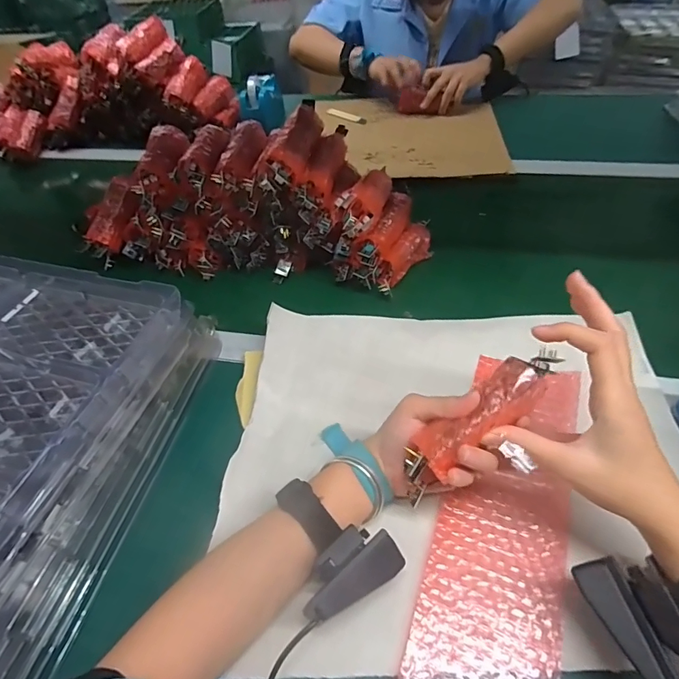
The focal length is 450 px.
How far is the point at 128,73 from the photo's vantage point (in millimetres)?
815

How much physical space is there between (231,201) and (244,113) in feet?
1.351

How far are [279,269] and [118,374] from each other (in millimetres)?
261

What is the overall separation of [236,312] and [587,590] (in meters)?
0.473

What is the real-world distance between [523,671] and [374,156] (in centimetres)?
73.4

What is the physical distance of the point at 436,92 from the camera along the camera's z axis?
2.847 feet

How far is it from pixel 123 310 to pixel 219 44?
224.2cm

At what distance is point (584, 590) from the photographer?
0.270 metres

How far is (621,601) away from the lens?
254mm

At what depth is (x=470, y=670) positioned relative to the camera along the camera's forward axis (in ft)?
0.939

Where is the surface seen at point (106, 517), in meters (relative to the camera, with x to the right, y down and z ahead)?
(-0.183, 0.140, 0.349)

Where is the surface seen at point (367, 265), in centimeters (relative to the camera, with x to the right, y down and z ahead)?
(3.3, -8.7, 52.4)

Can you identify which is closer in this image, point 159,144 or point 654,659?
point 654,659

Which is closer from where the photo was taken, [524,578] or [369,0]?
[524,578]

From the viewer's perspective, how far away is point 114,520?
1.168 ft

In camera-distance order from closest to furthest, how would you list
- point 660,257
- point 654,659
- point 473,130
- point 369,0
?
point 654,659 → point 660,257 → point 473,130 → point 369,0

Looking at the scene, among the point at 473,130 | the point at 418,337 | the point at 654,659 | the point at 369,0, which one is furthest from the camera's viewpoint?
the point at 369,0

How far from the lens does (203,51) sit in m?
2.208

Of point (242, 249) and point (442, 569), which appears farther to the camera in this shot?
point (242, 249)

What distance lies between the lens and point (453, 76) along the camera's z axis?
33.86 inches

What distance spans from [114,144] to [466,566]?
1.027m

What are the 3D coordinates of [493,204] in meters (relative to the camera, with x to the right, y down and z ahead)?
(0.229, -0.200, 0.663)

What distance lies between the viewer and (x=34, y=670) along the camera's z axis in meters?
0.294
